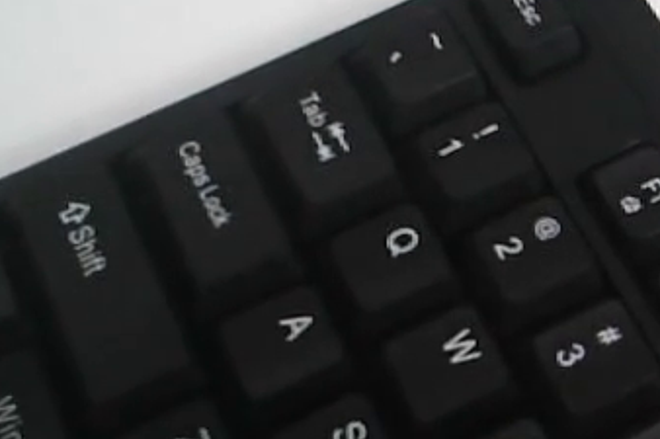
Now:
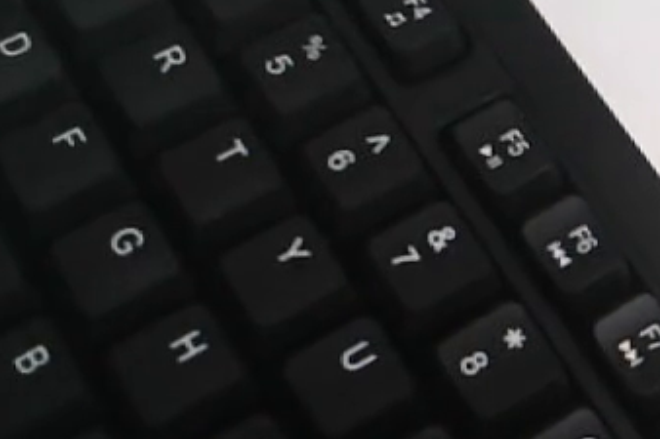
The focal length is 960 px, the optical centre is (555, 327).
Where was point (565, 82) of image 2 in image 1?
out of view
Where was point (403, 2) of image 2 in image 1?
out of view
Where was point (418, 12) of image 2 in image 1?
out of view
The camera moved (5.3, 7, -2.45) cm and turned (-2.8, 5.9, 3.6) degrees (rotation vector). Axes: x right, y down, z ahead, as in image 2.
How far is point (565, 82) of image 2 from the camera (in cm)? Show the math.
In image 1: out of view, so can't triangulate
Estimated depth ≈ 15.8 cm
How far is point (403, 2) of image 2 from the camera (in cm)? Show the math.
In image 1: out of view, so can't triangulate
Estimated depth ≈ 15.7 cm
